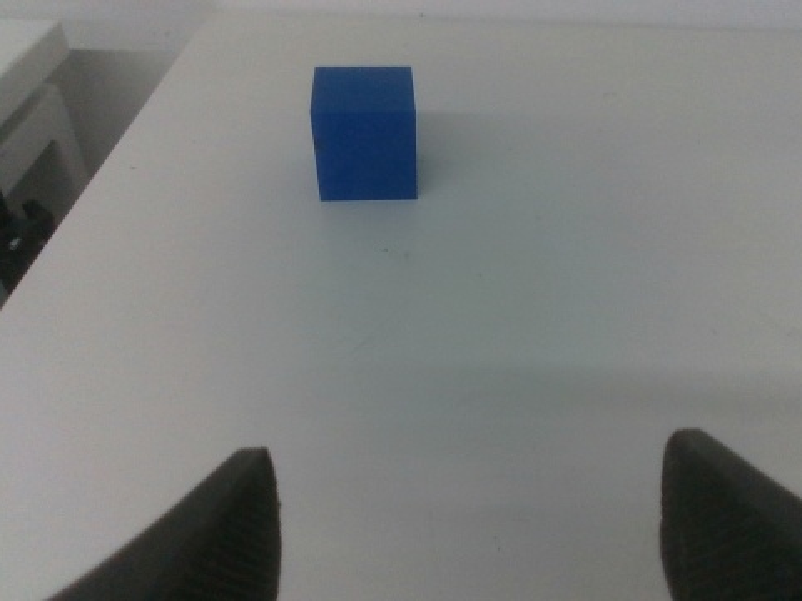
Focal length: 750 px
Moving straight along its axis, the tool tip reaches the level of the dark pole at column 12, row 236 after 0.343 meters.
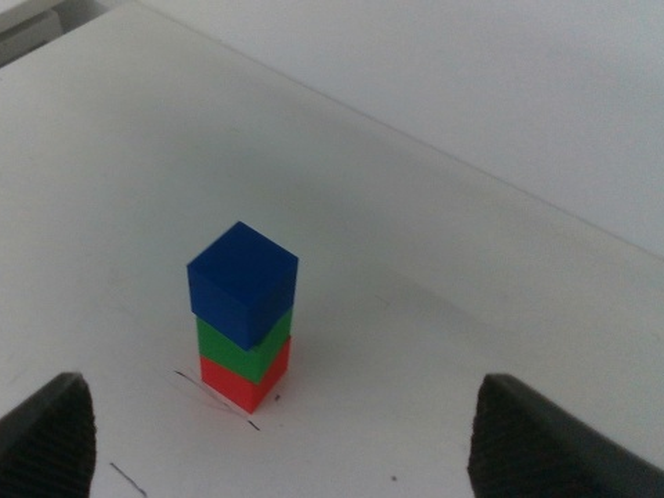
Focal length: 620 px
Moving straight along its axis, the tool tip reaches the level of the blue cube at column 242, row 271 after 0.253 meters.
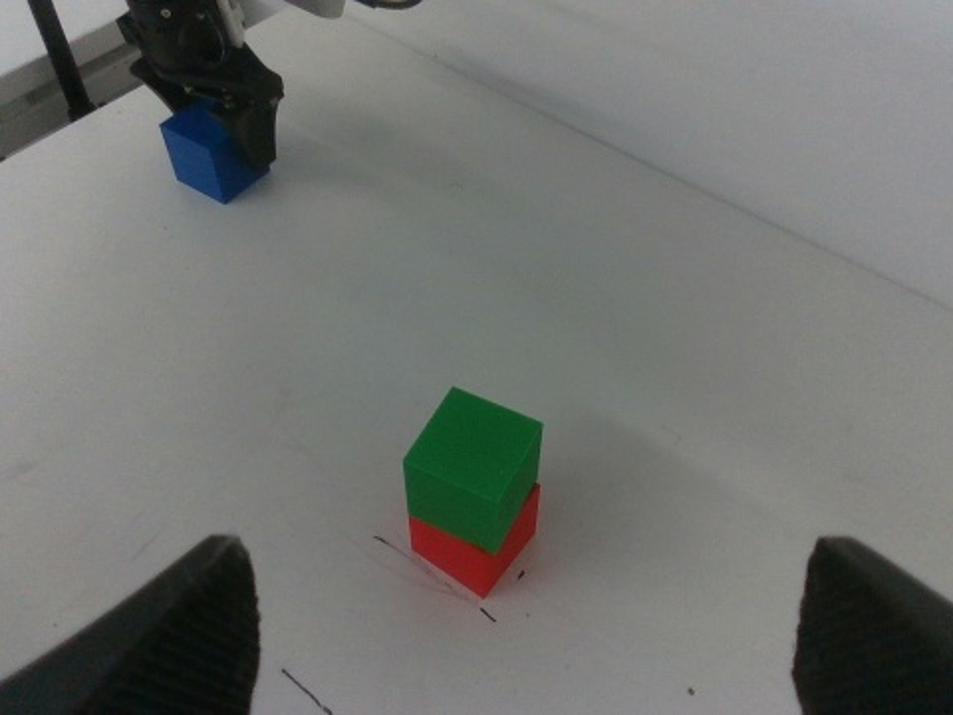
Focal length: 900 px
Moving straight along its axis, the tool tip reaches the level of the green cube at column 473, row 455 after 0.275 meters.
